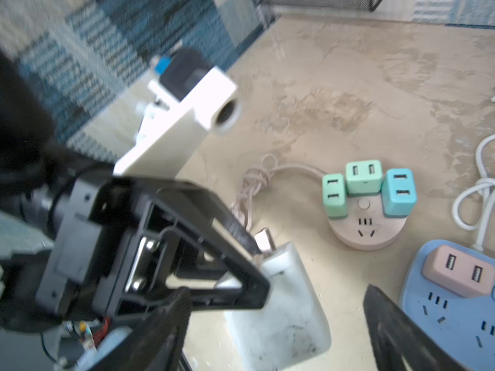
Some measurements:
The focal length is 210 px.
Question: Give the straight-line distance between the round socket hub @ [366, 235] and the tool tip. I need it in centimeters. Just the number.
Answer: 19.5

